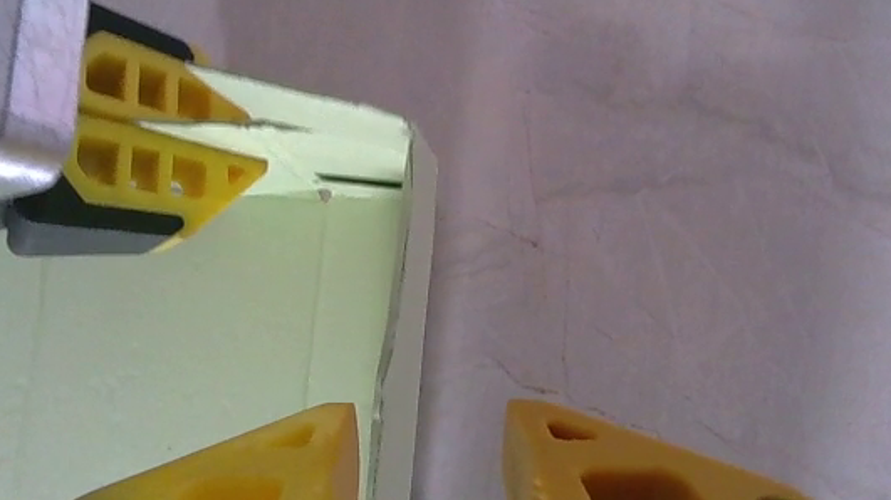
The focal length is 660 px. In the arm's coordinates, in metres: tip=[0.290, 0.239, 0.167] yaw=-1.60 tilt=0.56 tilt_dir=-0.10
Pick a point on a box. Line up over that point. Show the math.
Box: at (227, 322)
Where the gripper would land: (410, 326)
Gap right in the image: about -0.068 m
Gap up in the image: about 0.002 m
Image right, in the arm's axes = (cos(yaw), sin(yaw)) = (cos(-1.60), sin(-1.60)) = (-0.029, -1.000)
Image up, in the arm's axes = (-sin(yaw), cos(yaw)) = (1.000, -0.029)
Move = gap right * image right + gap up * image up = -0.068 * (-0.029, -1.000) + 0.002 * (1.000, -0.029) = (0.004, 0.068) m
Goal = tip + move = (0.290, 0.239) + (0.004, 0.068) = (0.294, 0.307) m
Length of the move = sqrt(0.004^2 + 0.068^2) = 0.068 m
Lined up before moving (within 0.02 m)? 0.068 >= 0.02, so no
